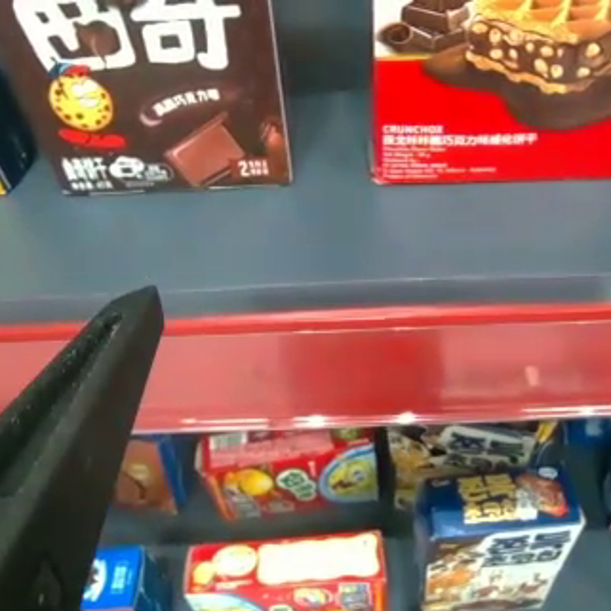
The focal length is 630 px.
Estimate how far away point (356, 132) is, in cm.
27.3
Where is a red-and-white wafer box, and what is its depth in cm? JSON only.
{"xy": [526, 86], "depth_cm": 21.3}
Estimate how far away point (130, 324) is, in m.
0.110
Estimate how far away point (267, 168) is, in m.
0.245
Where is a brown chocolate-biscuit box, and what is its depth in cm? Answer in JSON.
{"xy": [147, 86], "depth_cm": 21.8}
